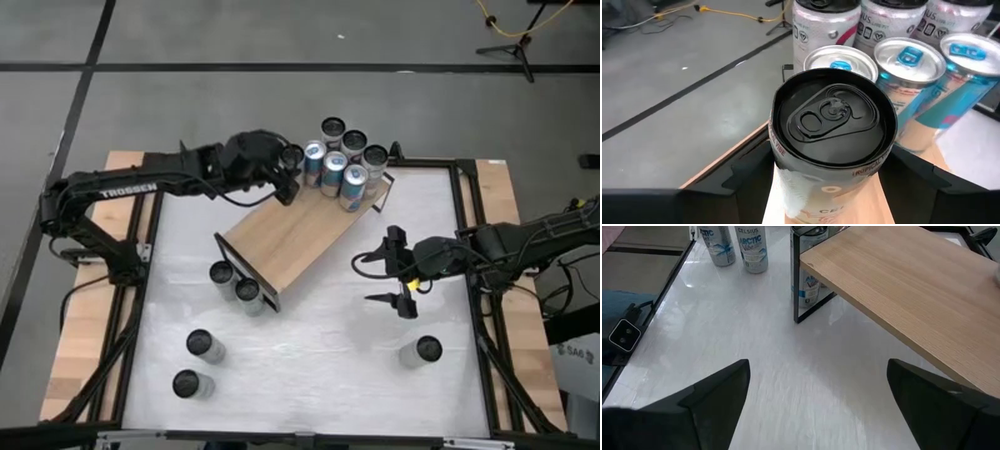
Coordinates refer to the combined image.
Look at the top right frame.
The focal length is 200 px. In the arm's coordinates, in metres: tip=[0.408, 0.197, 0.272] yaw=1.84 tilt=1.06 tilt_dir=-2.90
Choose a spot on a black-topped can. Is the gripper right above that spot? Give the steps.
Black-topped can: at (832, 125)
Going straight down, the gripper lands at: (821, 148)
Offset right in the picture ≈ 0.002 m
Offset up in the picture ≈ -0.003 m
Picture right, in the arm's axes = (cos(yaw), sin(yaw)) = (cos(1.84), sin(1.84)) = (-0.266, 0.964)
Picture up, in the arm's axes = (-sin(yaw), cos(yaw)) = (-0.964, -0.266)
Move = offset right · picture right + offset up · picture up = 0.002 · (-0.266, 0.964) + (-0.003) · (-0.964, -0.266) = (0.002, 0.003) m
Target = tip + move = (0.408, 0.197) + (0.002, 0.003) = (0.410, 0.200) m
Distance to move = √(0.002² + 0.003²) = 0.004 m
Lined up (within 0.02 m)? 0.004 < 0.02, so yes
